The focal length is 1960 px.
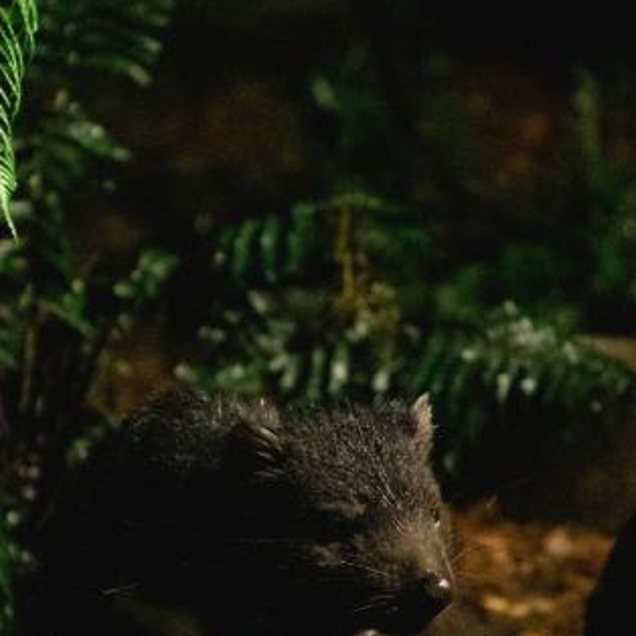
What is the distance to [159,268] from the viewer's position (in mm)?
5253

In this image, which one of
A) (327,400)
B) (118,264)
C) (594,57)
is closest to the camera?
(327,400)

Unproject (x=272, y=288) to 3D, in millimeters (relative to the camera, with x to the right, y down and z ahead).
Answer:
(-126, -81, 5497)

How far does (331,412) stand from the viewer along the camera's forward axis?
384 centimetres

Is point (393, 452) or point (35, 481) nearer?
point (393, 452)

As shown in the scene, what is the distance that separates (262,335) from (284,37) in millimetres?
5913

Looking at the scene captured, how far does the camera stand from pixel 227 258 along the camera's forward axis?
5276mm

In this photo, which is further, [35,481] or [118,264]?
[118,264]

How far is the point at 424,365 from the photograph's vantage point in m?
5.34

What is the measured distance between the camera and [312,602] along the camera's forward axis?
11.8 feet

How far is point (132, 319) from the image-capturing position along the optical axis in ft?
17.6

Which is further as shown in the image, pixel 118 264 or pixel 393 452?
pixel 118 264

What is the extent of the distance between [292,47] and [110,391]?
5.69 metres

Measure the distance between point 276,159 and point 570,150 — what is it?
4.54ft

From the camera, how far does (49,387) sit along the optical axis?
5376mm

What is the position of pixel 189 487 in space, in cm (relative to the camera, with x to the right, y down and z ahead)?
(-25, 33, 381)

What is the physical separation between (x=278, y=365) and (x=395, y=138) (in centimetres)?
301

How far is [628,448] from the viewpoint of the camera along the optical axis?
639 centimetres

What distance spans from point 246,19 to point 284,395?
19.7ft

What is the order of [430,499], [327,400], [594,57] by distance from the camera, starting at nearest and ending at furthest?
1. [430,499]
2. [327,400]
3. [594,57]

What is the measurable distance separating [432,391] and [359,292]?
40 cm

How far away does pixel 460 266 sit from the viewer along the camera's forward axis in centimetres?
757

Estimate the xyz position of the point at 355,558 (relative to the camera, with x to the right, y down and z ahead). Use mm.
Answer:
(68, 436, 3551)
